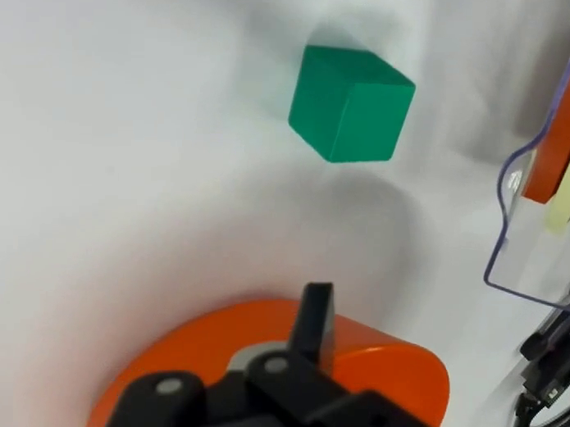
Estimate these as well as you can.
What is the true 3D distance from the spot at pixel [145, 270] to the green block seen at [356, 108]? 100 millimetres
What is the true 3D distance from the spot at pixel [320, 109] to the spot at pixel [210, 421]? 119 millimetres
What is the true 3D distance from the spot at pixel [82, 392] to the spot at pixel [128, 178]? 99 millimetres
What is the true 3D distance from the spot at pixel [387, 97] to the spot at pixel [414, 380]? 134 millimetres
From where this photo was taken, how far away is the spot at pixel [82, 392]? 254 millimetres
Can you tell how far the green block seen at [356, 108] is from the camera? 194 millimetres
